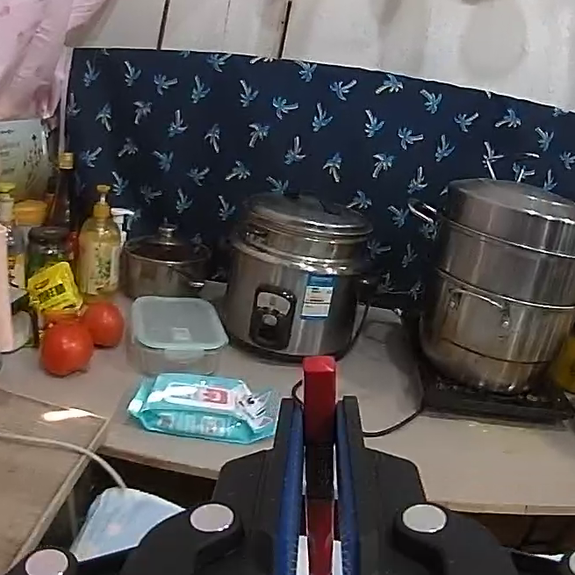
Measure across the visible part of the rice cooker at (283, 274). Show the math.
Actual span ≈ 24.2 cm
Edge pixels: (228, 268), (366, 284)
Span in the image = √((366 - 228)² + (284 - 268)²) = 139 px
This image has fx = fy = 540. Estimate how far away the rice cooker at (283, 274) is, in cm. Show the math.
Depth = focal length × actual span / span in the image = 540 × 24.2 / 139 = 94.0 cm
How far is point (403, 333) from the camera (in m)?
1.159
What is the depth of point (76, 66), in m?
1.067
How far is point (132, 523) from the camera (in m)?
0.525
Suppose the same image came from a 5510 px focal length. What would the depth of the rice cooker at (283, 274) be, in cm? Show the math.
Depth = focal length × actual span / span in the image = 5510 × 24.2 / 139 = 959.3 cm
